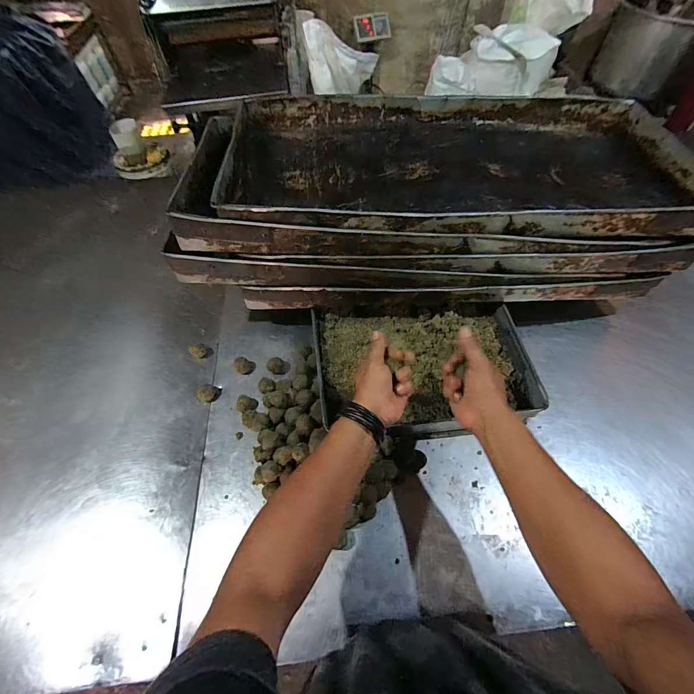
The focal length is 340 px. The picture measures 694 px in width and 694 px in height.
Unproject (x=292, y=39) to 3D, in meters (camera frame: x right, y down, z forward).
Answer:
(-0.327, -1.841, 2.032)

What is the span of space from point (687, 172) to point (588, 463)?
21.20 inches

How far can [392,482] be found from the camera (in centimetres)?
53.2

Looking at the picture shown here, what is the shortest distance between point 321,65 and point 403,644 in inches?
92.35

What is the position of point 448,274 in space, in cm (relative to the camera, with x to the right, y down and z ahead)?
(17.5, -12.5, 59.2)

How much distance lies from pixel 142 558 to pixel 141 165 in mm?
2123

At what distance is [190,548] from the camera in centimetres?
50.3

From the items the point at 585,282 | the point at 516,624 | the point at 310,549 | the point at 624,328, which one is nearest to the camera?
the point at 310,549

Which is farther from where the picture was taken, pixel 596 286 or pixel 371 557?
pixel 596 286

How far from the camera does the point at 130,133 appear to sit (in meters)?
1.837

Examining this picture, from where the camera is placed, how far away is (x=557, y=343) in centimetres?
67.2

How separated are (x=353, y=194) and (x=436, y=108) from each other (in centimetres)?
30.2

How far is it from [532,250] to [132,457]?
29.41 inches

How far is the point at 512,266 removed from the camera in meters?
0.577

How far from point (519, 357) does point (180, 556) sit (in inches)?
24.83

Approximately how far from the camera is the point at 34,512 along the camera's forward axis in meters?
0.533

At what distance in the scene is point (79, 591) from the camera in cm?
48.3

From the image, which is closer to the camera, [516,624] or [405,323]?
[516,624]

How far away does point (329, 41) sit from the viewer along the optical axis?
1.736m

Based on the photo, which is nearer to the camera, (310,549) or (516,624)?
(310,549)

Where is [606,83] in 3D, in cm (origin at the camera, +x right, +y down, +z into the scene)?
(154.6, -157.0, 203.0)

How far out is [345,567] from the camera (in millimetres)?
479

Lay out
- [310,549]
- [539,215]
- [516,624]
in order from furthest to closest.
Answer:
[539,215] > [516,624] > [310,549]
